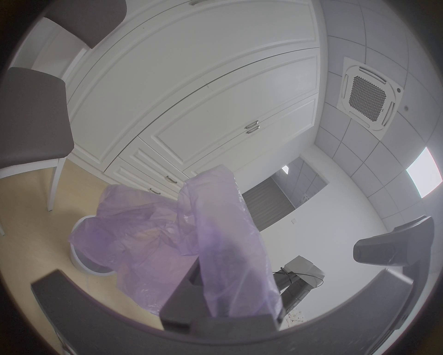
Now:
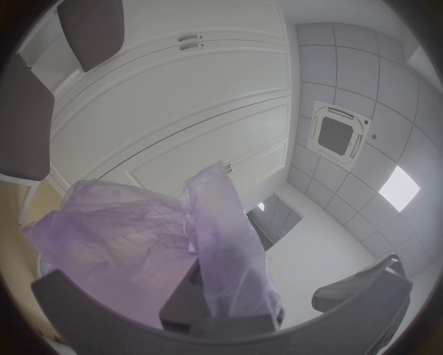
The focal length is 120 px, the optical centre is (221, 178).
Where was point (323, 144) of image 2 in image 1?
[354, 105]
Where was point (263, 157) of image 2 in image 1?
[292, 114]
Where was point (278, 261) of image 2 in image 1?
[300, 224]
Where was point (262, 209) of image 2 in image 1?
[286, 172]
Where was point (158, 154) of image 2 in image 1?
[183, 113]
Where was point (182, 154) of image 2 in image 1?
[207, 111]
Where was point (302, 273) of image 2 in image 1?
[321, 239]
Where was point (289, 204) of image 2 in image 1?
[315, 168]
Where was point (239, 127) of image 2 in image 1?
[266, 79]
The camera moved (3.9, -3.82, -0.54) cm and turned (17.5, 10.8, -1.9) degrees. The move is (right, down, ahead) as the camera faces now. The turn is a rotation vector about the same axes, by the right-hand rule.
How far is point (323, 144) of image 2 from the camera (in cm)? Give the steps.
In image 1: (354, 105)
Lens distortion: too large to triangulate
Estimated depth ≈ 153.5 cm
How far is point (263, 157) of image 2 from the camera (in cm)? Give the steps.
In image 1: (292, 114)
Lens distortion: too large to triangulate
Estimated depth ≈ 102.5 cm
